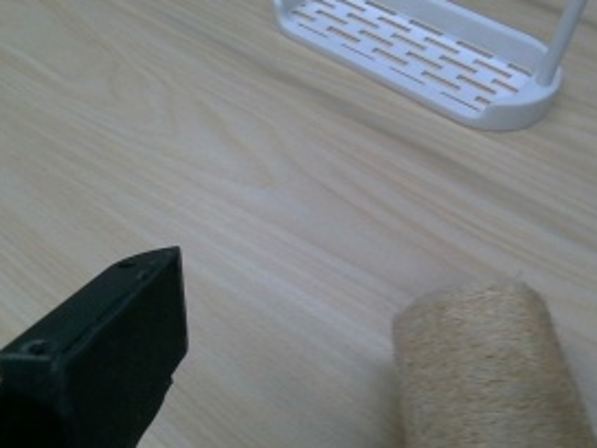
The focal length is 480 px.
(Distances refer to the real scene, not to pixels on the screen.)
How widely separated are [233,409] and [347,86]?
6.44 inches

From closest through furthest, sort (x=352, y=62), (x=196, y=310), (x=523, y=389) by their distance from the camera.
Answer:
(x=523, y=389) < (x=196, y=310) < (x=352, y=62)

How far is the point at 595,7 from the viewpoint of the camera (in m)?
0.280

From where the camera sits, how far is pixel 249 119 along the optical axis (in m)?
0.232

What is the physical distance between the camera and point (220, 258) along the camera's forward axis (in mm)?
187

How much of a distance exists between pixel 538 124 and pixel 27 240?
230 mm

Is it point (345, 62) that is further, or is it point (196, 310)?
point (345, 62)

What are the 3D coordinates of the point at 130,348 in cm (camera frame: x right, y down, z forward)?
(-2.5, 1.8, 7.3)

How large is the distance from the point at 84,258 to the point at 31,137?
0.078 metres

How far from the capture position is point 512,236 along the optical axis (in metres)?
0.185

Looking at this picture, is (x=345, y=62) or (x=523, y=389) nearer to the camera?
(x=523, y=389)

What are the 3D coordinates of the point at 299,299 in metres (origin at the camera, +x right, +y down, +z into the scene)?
(0.001, 0.028, 0.174)

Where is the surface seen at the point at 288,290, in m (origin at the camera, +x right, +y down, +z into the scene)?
(-0.003, 0.025, 0.177)

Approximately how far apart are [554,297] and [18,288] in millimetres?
198

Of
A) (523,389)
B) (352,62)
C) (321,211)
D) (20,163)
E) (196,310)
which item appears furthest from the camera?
(352,62)

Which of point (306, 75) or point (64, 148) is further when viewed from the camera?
point (306, 75)

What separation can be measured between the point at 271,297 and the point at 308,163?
0.067m

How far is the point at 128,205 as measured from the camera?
0.672ft

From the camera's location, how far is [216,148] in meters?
0.222

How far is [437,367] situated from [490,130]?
0.144 meters

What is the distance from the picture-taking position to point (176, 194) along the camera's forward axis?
207 millimetres

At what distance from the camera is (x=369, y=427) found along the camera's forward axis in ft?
0.483

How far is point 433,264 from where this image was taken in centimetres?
18.0
